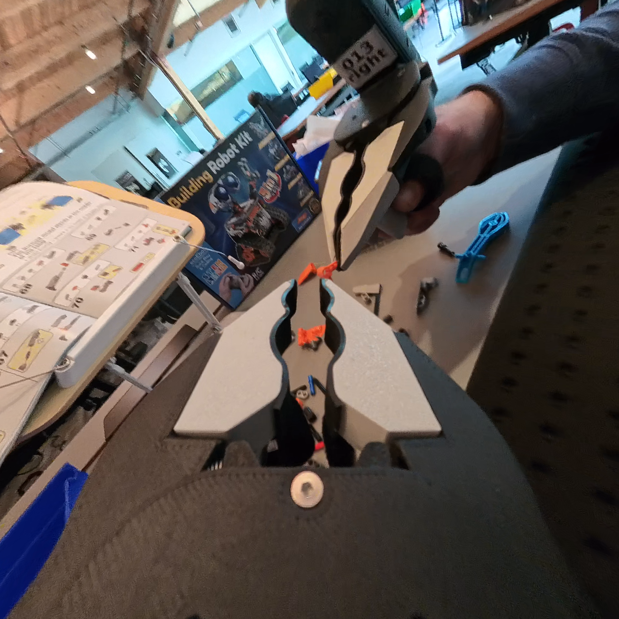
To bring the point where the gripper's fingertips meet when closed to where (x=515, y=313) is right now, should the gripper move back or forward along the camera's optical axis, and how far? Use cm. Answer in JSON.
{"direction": "forward", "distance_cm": 4.9}

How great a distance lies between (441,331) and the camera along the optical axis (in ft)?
0.808

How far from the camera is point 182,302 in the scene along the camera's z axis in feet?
5.114

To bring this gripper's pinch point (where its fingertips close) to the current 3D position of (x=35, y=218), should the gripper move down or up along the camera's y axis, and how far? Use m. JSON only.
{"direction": "up", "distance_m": 0.105}

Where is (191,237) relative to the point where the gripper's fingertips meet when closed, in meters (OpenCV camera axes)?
(-0.173, -0.091, 0.231)

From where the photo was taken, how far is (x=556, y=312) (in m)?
0.184

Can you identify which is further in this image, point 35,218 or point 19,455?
point 19,455

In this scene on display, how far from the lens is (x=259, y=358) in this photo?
3.29 inches

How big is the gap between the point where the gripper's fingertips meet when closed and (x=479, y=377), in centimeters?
14.5

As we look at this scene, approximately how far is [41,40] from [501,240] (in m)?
6.368

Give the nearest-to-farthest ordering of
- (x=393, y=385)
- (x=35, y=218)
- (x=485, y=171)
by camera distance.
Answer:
(x=393, y=385), (x=485, y=171), (x=35, y=218)

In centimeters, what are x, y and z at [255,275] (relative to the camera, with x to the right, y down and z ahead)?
(-11.1, -7.0, 53.7)

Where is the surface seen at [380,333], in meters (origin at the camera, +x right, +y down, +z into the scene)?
(0.026, 0.009, 0.094)

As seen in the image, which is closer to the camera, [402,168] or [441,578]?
[441,578]

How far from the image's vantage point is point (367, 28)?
167mm

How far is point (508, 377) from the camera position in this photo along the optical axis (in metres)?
0.176

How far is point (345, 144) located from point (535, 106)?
0.147 m

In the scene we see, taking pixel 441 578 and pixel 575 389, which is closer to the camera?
pixel 441 578

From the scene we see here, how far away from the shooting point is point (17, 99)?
13.540 feet

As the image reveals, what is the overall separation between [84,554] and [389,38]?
0.902 feet

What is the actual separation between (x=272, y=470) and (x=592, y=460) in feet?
0.585

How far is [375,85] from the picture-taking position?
0.672ft

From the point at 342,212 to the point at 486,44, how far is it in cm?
177.6

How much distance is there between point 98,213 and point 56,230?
0.053m

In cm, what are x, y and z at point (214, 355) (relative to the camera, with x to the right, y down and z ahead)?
(-3.1, 1.5, 8.5)

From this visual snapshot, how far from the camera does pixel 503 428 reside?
0.161 meters

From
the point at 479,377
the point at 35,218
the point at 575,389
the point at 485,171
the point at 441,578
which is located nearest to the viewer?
the point at 441,578
